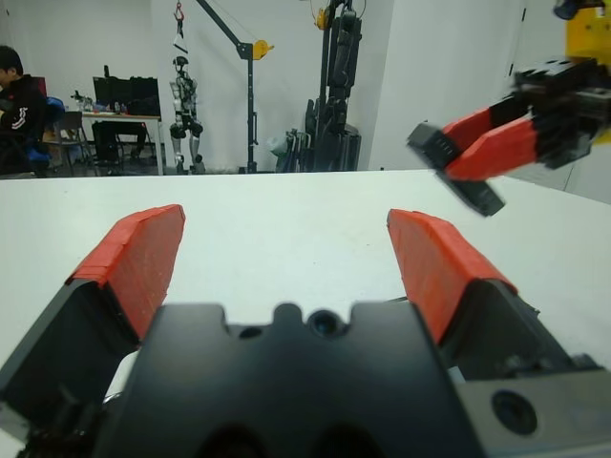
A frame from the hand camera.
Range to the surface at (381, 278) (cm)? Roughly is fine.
~30 centimeters

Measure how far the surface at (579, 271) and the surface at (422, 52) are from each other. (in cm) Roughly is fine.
~285 centimeters

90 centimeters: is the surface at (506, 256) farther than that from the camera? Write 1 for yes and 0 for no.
0

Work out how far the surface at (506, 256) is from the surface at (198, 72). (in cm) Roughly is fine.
~302 centimeters

